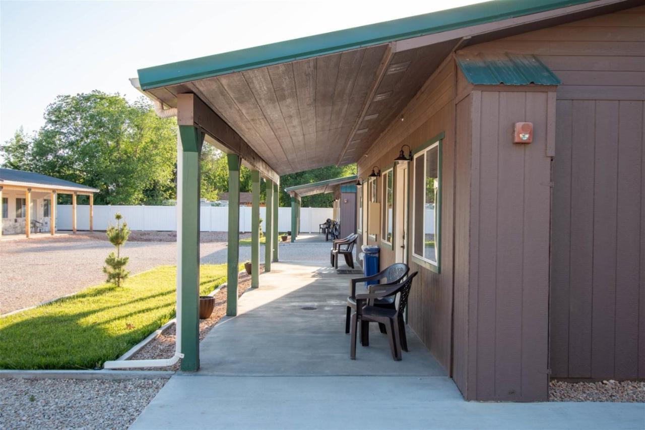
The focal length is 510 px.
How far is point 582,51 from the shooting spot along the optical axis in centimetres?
405

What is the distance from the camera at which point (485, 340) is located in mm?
3670

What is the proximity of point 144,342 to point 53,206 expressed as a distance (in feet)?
73.3

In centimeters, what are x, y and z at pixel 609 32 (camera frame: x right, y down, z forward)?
(228, -145, 407)

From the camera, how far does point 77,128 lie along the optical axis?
36.1 meters

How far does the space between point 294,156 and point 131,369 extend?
19.9 ft

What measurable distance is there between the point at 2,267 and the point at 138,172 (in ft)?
72.9

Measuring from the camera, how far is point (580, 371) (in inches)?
160

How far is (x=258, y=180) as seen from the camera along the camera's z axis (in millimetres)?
8867

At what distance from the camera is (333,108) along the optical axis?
18.9ft

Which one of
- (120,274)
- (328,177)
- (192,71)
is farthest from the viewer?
(328,177)

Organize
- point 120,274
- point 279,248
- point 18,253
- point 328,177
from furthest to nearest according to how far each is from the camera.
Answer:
1. point 328,177
2. point 279,248
3. point 18,253
4. point 120,274

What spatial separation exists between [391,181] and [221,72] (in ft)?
15.1

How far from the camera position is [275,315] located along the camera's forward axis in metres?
6.81

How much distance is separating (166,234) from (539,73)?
25542 millimetres

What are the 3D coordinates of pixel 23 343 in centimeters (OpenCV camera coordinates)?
(-312, 134, 535)

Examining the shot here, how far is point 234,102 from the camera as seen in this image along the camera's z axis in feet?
15.2

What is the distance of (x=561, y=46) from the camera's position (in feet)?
13.3

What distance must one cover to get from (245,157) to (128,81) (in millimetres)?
3257

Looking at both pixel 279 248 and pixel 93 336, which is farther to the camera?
pixel 279 248

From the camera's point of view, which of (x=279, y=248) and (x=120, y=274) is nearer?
(x=120, y=274)

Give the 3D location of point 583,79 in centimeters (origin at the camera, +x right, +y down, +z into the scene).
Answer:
(206, -107, 404)

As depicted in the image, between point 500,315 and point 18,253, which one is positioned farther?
point 18,253
